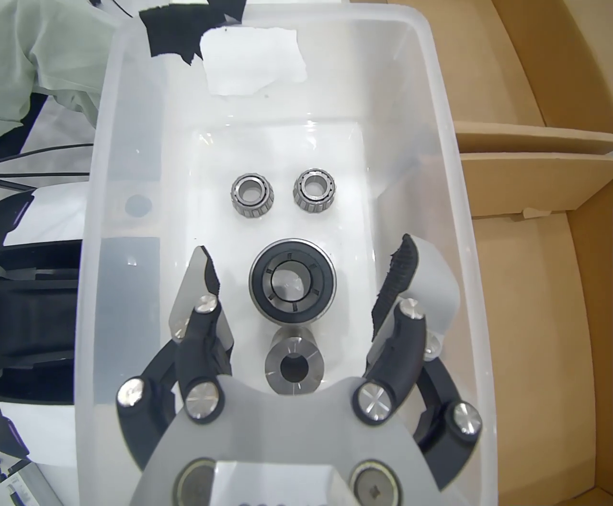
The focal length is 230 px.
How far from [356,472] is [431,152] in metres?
0.146

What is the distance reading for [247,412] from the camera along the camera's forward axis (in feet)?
0.185

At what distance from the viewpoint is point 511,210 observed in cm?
19.7

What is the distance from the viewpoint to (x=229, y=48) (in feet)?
0.492

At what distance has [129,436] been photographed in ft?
0.200

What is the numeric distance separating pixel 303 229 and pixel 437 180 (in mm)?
114

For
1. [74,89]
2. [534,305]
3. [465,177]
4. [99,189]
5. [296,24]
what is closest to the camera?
[99,189]

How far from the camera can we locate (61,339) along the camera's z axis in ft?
1.395

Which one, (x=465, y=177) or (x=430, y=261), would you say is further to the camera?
(x=465, y=177)

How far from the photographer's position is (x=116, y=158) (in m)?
0.123

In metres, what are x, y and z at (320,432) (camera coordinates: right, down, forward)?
(0.005, 0.045, 0.053)

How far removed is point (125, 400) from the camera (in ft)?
0.222

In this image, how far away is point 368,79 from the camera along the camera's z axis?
17.8 cm

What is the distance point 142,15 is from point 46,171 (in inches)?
42.57

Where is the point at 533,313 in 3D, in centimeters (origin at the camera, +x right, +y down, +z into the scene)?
(21.7, 6.4, 19.6)

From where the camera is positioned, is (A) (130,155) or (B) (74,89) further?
(B) (74,89)

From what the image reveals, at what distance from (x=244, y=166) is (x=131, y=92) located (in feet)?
0.321
